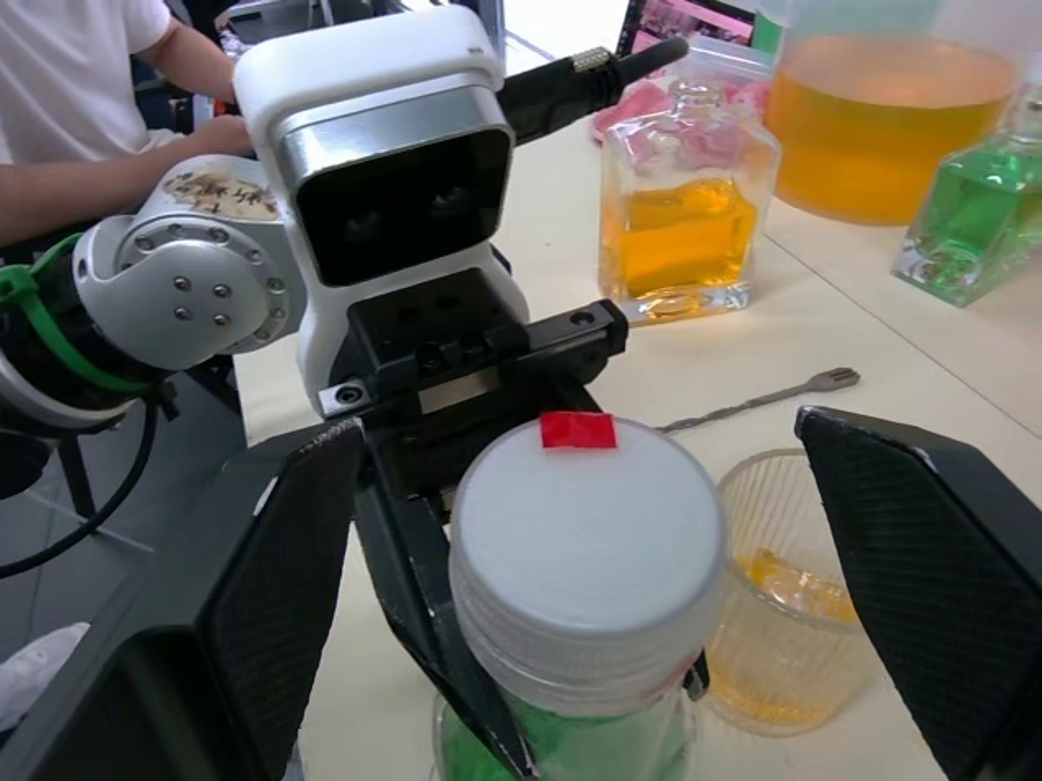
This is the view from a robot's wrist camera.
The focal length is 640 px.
Hit the small green-liquid bottle located at 974,235 from its left side, as seen in the image: would it move toward the picture's middle?
[A] no [B] yes
A
Would panning the wrist camera slightly right bring the small green-liquid bottle located at 974,235 nearer the image centre?
[A] no [B] yes
B
If you spun the picture half a turn, which of the white cap located at 588,557 or the small green-liquid bottle located at 974,235 would sit higher in the frame?
[A] the white cap [B] the small green-liquid bottle
A
